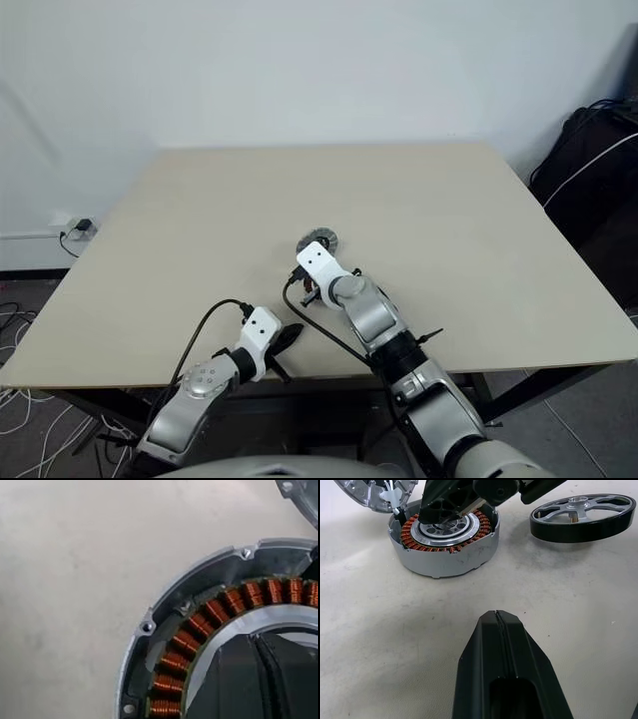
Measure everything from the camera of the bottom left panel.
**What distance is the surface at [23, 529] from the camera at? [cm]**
approximately 15 cm

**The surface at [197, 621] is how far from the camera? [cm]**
approximately 12 cm

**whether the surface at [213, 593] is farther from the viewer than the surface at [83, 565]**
no

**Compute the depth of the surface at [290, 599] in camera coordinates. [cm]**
approximately 13 cm

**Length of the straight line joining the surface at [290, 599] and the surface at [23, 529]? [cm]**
approximately 9 cm

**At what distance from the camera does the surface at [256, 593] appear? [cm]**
approximately 13 cm

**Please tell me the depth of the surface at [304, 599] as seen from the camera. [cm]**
approximately 13 cm

